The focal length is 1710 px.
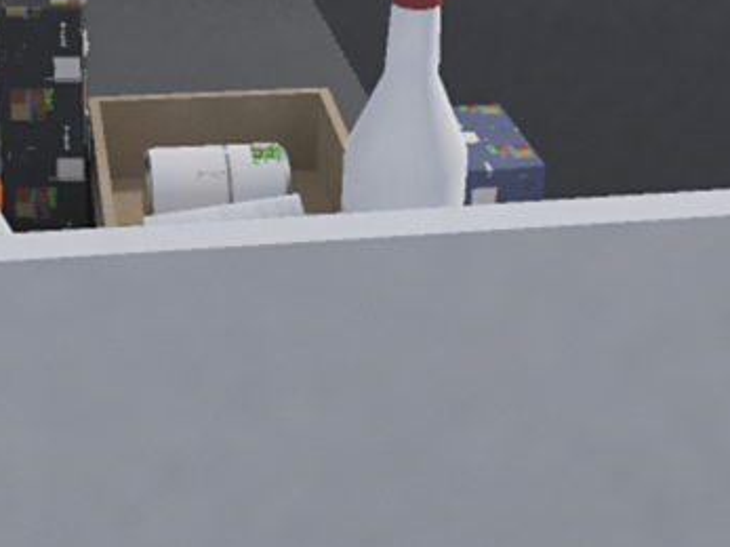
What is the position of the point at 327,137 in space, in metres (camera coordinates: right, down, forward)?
(-0.031, -0.111, 1.404)

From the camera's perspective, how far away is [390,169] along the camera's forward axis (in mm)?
1046

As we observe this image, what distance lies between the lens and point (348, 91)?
161.7cm

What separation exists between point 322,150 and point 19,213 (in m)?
0.259

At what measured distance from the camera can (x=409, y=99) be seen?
1040mm

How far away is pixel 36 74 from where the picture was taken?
1286mm

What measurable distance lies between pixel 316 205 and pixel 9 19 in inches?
11.79

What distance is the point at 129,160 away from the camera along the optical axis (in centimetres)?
142.3

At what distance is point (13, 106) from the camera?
129.7cm

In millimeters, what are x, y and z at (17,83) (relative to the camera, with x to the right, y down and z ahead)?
(-264, -146, 1288)

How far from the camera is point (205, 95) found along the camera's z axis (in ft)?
4.625

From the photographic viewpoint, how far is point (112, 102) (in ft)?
4.573

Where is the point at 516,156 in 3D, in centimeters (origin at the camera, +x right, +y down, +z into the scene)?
(9.8, -7.7, 113.8)

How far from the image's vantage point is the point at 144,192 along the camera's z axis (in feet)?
4.346
